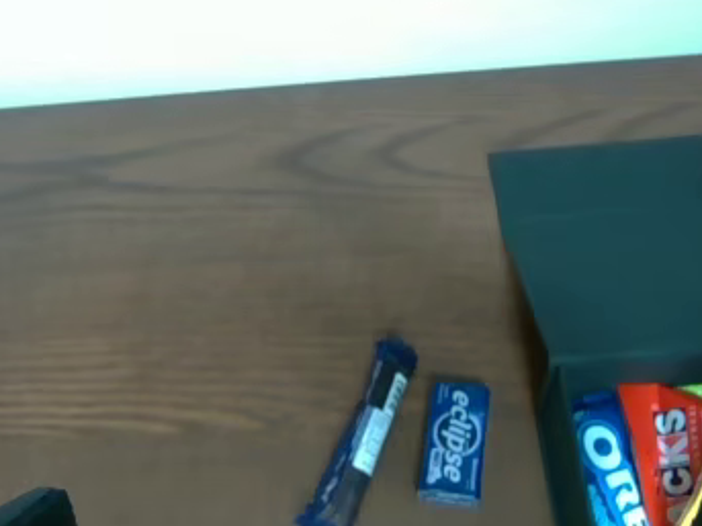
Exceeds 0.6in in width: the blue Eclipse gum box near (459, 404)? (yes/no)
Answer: yes
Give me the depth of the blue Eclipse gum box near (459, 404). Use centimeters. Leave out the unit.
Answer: 44.6
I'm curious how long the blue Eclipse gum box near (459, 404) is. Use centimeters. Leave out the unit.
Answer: 7.9
